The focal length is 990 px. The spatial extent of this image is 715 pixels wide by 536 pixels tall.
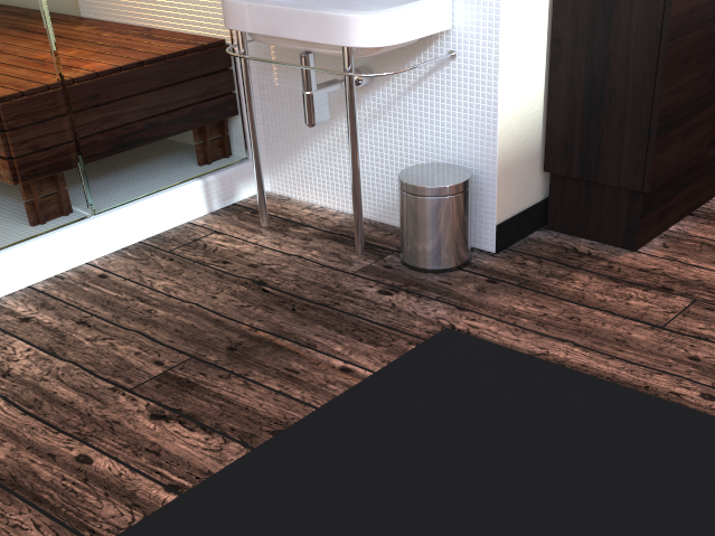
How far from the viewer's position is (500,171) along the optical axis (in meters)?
3.00

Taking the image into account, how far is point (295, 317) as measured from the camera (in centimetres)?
278

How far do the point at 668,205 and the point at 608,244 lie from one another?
24 centimetres

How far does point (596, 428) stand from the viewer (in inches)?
33.5

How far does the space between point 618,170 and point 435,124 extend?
1.86 feet

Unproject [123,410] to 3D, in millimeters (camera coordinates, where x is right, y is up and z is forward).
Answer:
(-563, -342, 2382)

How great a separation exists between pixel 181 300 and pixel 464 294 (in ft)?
2.70

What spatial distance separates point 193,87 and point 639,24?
1453 mm

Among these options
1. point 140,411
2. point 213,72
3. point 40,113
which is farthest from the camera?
point 213,72

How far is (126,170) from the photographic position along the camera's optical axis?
3.26 metres

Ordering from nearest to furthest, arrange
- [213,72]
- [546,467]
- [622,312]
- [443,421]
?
[546,467] → [443,421] → [622,312] → [213,72]

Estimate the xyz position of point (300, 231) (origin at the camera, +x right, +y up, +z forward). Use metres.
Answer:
(-0.19, 0.12, 3.35)

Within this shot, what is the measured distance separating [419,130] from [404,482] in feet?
7.91

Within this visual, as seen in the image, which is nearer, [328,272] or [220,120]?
[328,272]

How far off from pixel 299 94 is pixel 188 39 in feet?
1.30

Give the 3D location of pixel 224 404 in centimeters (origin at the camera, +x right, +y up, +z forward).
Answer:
(-32, -33, 238)

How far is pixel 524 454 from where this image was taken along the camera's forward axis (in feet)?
2.69

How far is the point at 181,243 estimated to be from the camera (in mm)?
3304

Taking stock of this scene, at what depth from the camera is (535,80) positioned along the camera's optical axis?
9.87ft

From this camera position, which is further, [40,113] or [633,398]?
[40,113]

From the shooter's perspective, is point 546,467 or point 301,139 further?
point 301,139

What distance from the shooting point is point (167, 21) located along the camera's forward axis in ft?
10.6

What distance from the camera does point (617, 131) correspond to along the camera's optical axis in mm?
2948
